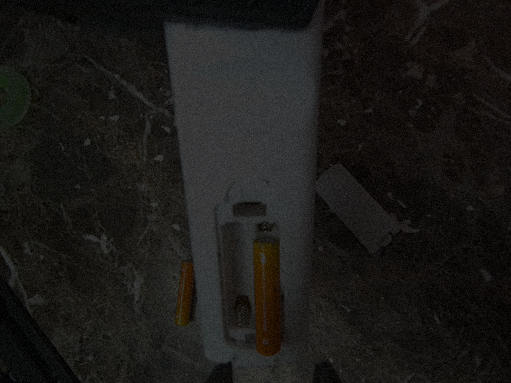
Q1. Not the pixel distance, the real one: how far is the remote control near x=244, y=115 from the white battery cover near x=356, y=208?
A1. 13.0 centimetres

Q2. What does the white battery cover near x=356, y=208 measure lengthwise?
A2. 6.2 centimetres

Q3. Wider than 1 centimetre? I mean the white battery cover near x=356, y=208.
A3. Yes

